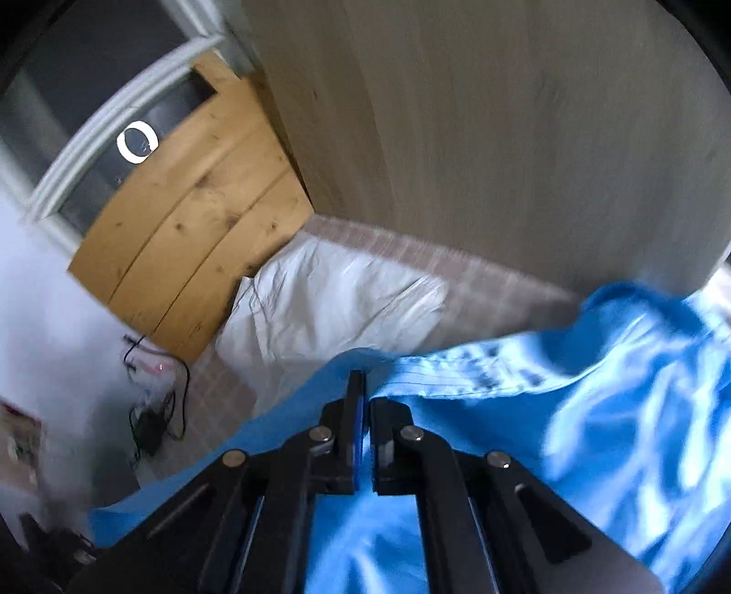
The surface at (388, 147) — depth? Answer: Somewhere near 303 millimeters.
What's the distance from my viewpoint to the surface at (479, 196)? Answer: It's roughly 281 millimeters from the lens.
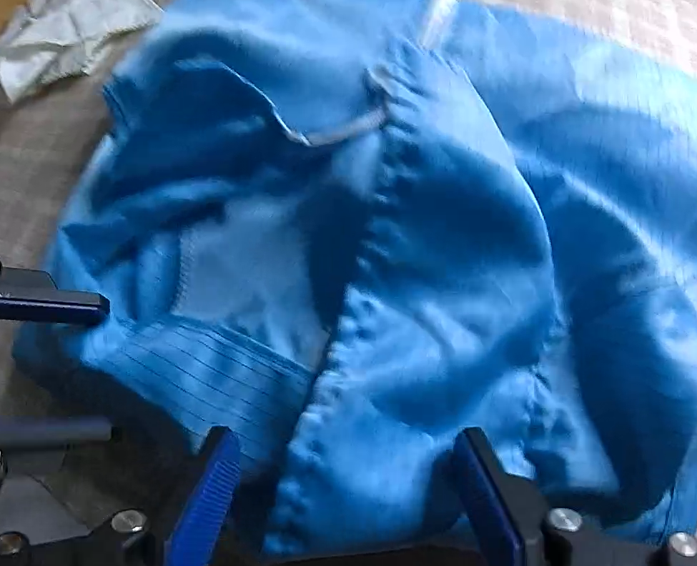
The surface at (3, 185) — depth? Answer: Somewhere near 281 millimeters.
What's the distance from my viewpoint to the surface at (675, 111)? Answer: It's roughly 156 millimeters from the lens.
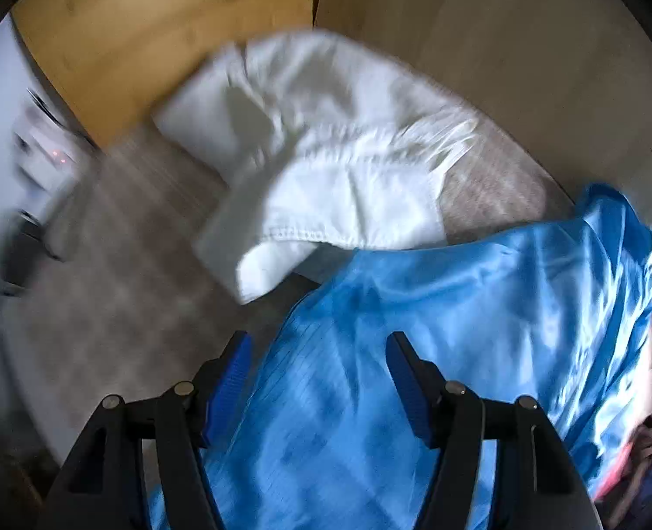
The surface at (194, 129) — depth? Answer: Somewhere near 217 millimeters.
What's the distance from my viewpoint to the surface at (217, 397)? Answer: It's roughly 73 millimeters from the lens.
